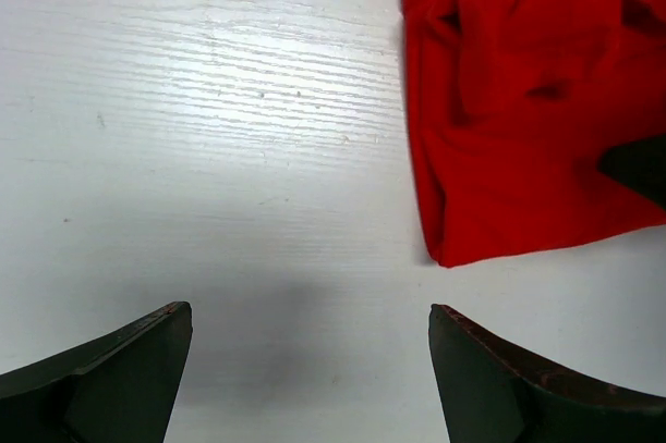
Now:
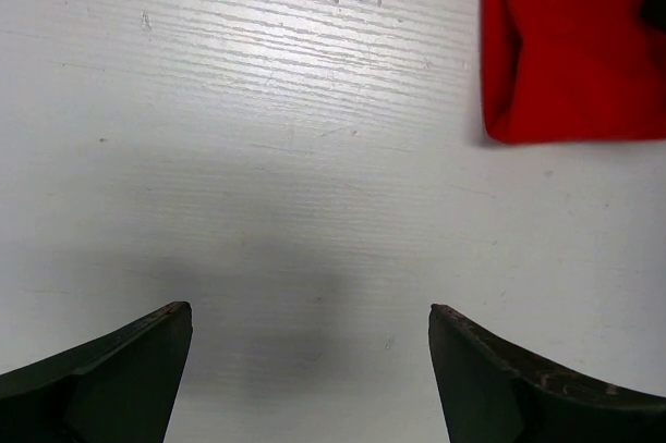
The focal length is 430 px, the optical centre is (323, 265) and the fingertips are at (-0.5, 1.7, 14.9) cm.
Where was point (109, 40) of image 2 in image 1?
[70, 138]
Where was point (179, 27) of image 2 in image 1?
[130, 124]
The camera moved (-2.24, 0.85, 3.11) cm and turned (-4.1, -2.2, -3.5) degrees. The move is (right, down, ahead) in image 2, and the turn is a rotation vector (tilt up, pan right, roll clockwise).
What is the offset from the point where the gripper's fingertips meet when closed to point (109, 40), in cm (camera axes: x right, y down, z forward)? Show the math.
In image 1: (70, 138)
Lens distortion: small
Corrected for the turn = (70, 138) rotated by (4.1, 2.2, 3.5) degrees = (95, 92)
Disparity in y = 92 - 40 = 52 px
Pixels from centre = 92 - 265 = -173 px
Depth = (focal length × move down - pixels from centre × move ahead) / disparity = (430 × 0.85 - (-173) × 3.11) / 52 = (365.5 - (-538.03)) / 52 = 903.53 / 52 = 17.4 cm
Right of the camera ≈ -8.8 cm
Down from the camera ≈ -9.2 cm
From the fingertips = (right, down, depth) - fingertips = (-8.8, -9.2, 17.4) - (-0.5, 1.7, 14.9) = (-8.3, -10.9, 2.5) cm
Between the fingers? no
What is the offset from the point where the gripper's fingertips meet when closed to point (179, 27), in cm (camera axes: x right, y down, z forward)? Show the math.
In image 1: (130, 124)
Lens distortion: small
Corrected for the turn = (130, 124) rotated by (4.1, 2.2, 3.5) degrees = (154, 80)
Disparity in y = 80 - 27 = 53 px
Pixels from centre = 80 - 265 = -185 px
Depth = (focal length × move down - pixels from centre × move ahead) / disparity = (430 × 0.85 - (-185) × 3.11) / 53 = (365.5 - (-575.35)) / 53 = 940.85 / 53 = 17.8 cm
Right of the camera ≈ -6.0 cm
Down from the camera ≈ -10.0 cm
From the fingertips = (right, down, depth) - fingertips = (-6.0, -10.0, 17.8) - (-0.5, 1.7, 14.9) = (-5.5, -11.7, 2.9) cm
Between the fingers? no
